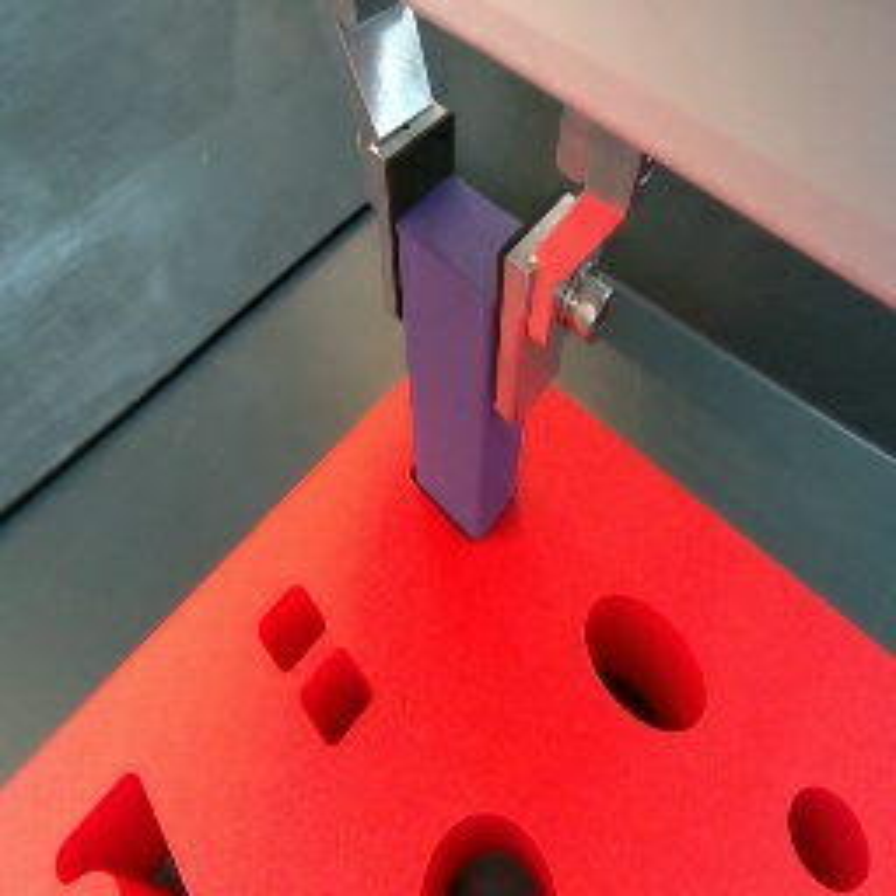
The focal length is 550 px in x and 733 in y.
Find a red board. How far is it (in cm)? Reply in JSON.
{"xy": [547, 715], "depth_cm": 15.4}
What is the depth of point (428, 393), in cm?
15.7
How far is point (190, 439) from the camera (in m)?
0.288
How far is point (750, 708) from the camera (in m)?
0.150
